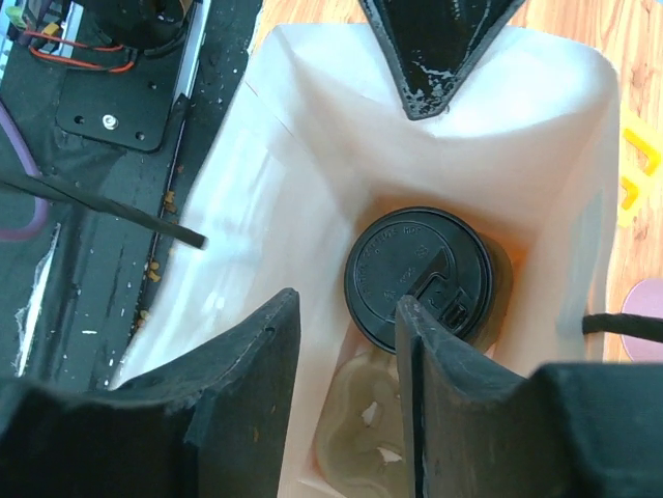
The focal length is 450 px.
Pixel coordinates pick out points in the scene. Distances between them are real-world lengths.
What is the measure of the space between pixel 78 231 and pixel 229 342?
0.285 m

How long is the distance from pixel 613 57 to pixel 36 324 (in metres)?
0.620

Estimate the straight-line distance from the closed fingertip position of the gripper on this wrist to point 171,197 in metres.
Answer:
0.260

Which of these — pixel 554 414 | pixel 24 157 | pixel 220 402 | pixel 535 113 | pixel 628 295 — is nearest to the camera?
pixel 554 414

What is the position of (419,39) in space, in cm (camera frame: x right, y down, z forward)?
(2.7, -6.4, 13.5)

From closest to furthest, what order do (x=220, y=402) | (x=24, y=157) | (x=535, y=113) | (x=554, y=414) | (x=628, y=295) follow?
(x=554, y=414)
(x=220, y=402)
(x=535, y=113)
(x=24, y=157)
(x=628, y=295)

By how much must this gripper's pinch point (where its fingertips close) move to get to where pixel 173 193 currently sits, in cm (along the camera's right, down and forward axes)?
(-13.1, -6.2, 21.7)

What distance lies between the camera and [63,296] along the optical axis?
330mm

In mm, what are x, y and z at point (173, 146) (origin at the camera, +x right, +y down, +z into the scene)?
(-123, -80, 356)

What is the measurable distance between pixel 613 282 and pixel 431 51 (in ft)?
1.490

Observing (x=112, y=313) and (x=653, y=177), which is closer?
(x=112, y=313)

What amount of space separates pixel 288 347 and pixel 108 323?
0.845ft

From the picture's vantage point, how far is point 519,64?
140 millimetres

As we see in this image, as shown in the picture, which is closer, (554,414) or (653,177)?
(554,414)

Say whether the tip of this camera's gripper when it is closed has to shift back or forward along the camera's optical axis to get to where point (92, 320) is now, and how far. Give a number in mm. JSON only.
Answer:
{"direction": "forward", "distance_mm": 186}

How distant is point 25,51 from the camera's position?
1.071 ft

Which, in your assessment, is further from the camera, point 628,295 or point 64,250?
point 628,295

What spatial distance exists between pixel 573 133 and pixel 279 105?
107 mm

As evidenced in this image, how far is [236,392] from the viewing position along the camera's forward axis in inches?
3.23

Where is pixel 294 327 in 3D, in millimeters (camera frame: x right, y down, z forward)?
(-11, 25, 142)

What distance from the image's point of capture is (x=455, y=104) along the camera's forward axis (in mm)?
157

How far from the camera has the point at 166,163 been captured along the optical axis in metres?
0.353

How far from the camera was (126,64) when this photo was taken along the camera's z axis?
34.0cm

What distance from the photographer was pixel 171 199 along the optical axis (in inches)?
14.37

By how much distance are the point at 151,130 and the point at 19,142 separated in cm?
8.4

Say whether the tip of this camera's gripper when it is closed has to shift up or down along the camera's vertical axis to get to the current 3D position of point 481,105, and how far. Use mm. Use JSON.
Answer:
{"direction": "up", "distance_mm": 68}

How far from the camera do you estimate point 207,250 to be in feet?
0.538
